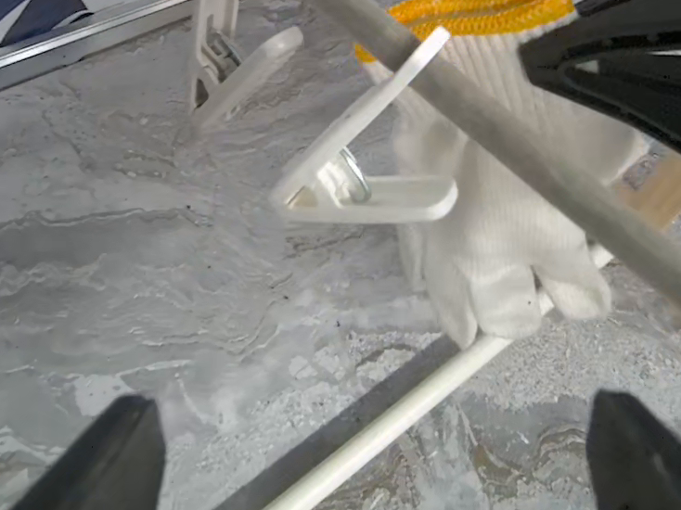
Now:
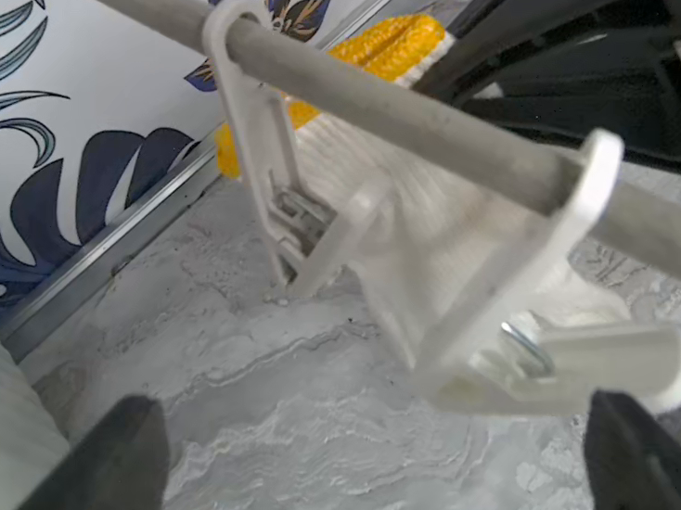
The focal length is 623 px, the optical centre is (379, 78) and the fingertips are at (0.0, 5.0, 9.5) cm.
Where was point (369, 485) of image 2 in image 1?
[163, 340]
